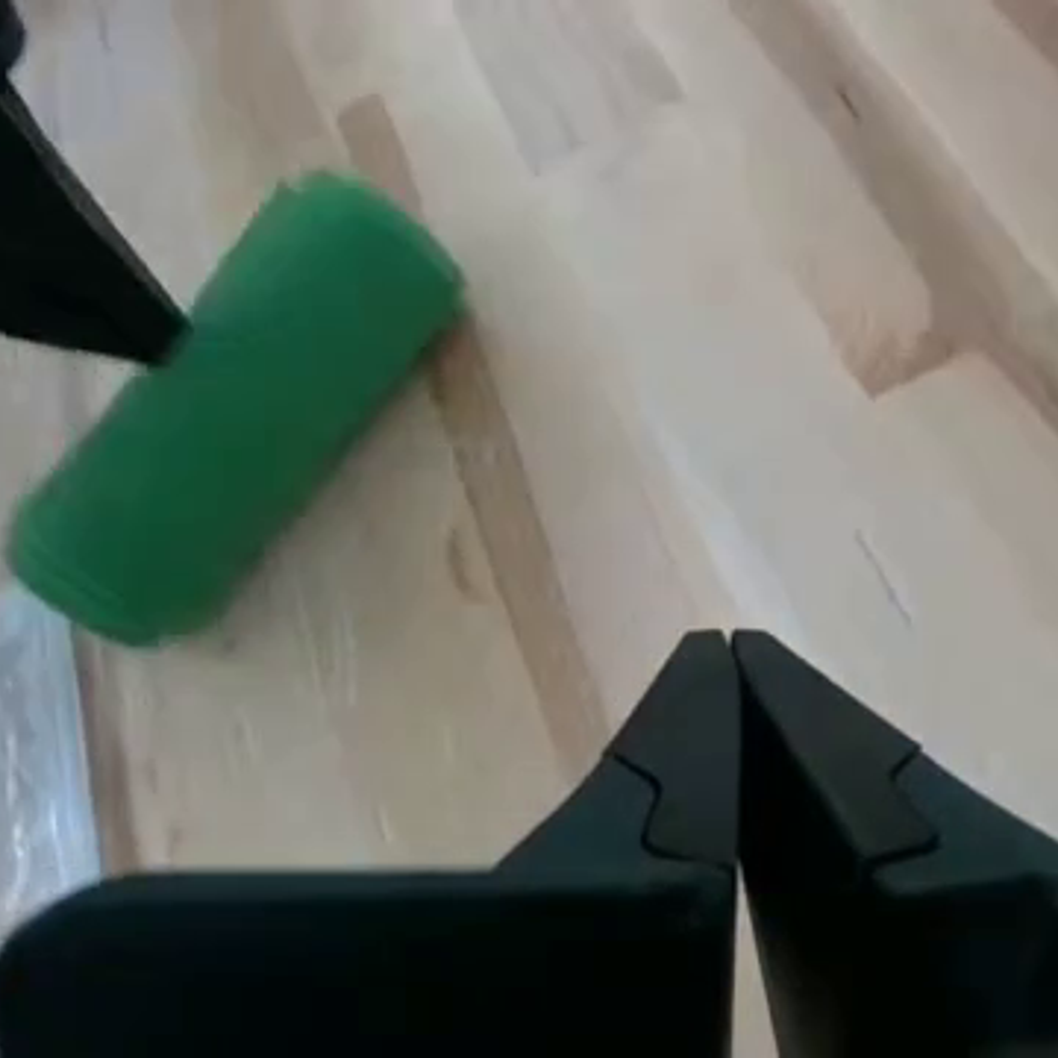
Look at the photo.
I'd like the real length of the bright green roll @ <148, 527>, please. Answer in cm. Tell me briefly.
Looks like 10.7 cm.

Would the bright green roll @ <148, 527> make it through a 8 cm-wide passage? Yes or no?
Yes

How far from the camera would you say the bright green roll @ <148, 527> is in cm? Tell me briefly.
Approximately 19.2 cm.

